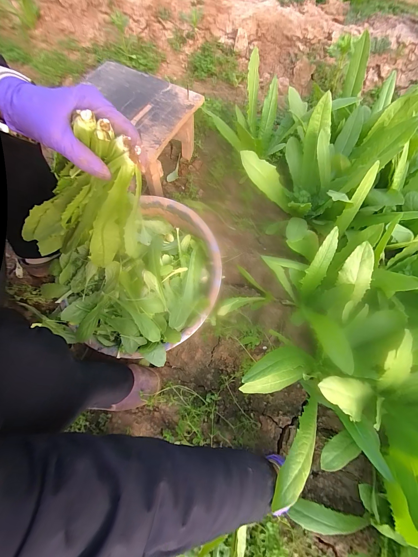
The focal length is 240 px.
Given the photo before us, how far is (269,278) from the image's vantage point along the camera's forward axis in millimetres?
644

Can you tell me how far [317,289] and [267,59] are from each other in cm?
85.4

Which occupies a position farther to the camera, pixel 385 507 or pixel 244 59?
pixel 244 59

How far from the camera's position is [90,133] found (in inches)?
9.30

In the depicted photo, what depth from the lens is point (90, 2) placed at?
33.82 inches

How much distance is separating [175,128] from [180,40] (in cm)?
57.5

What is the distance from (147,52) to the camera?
876mm

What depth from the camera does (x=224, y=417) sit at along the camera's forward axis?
21.46 inches

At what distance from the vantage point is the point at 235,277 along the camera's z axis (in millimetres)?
652

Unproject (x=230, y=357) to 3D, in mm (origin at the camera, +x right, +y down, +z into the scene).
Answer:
(53, 194, 591)

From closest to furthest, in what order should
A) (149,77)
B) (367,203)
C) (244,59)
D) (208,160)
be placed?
1. (367,203)
2. (149,77)
3. (208,160)
4. (244,59)

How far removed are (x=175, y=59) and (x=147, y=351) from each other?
101.6 cm

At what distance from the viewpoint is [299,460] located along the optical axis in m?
0.362

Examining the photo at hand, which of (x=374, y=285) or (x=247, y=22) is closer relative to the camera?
(x=374, y=285)

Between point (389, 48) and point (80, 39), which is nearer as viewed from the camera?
point (389, 48)

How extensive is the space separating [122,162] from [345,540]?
2.472 ft

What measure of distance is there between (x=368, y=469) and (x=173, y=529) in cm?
50.1

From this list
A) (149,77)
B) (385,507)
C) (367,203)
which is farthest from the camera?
(149,77)

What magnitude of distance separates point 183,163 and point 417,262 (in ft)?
2.181

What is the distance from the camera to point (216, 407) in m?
0.547

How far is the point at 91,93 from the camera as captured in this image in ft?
0.788

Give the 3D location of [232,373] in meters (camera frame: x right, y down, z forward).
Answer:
(0.057, 0.230, 0.587)

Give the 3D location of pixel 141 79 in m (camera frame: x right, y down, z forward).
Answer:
(-0.171, -0.504, 0.613)
